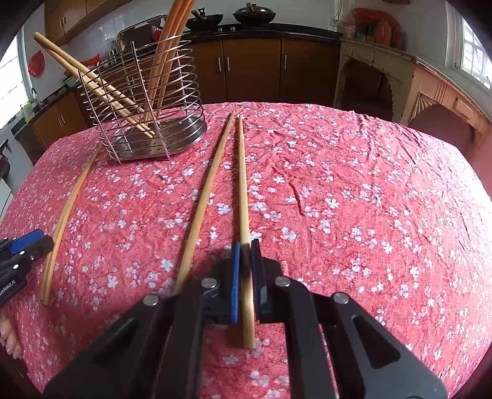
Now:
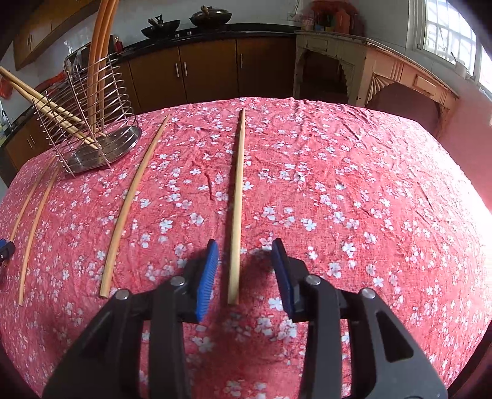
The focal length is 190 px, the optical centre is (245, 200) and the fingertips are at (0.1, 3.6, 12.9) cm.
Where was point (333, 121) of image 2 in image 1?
[393, 142]
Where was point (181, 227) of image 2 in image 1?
[273, 241]
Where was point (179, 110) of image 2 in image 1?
[243, 108]
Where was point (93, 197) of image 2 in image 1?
[150, 192]
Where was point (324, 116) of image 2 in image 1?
[385, 136]
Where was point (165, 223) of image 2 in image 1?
[253, 236]
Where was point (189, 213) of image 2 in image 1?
[280, 226]
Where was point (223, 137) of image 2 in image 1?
[299, 145]
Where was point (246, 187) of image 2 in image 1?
[333, 204]
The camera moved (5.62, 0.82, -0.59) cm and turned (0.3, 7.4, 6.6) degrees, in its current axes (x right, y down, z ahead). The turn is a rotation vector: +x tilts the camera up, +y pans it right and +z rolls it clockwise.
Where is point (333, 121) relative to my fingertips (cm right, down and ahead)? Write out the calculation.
Same point in image 1: (393, 142)
Lens distortion: too large to triangulate
Estimated depth ≈ 26.3 cm
Right of the camera ≈ 14.3 cm
Down from the camera ≈ -12.8 cm
Offset = (right, down, depth) − fingertips = (14.3, -12.8, 26.3) − (0.1, 3.6, 12.9) = (14.2, -16.4, 13.4) cm
Would the fingertips close on that exact spot? no
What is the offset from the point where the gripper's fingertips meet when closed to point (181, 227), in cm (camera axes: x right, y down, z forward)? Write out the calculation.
Same point in image 1: (273, 241)
Lens distortion: small
Without the rotation = (273, 241) rotated by (-0.3, -7.4, -6.6) degrees = (253, 239)
Disparity in x = 253 − 181 = 72 px
Pixels from centre = 253 − 245 = 8 px
Depth = (focal length × move right − pixels from centre × move ahead) ÷ disparity = (190 × 5.62 − 8 × (-0.59)) ÷ 72 = (1067.8 − (-4.72)) ÷ 72 = 1072.52 ÷ 72 = 14.9 cm
Right of the camera ≈ -5.2 cm
Down from the camera ≈ 2.2 cm
Offset = (right, down, depth) − fingertips = (-5.2, 2.2, 14.9) − (0.1, 3.6, 12.9) = (-5.3, -1.4, 2.0) cm
Would the fingertips close on that exact spot? no
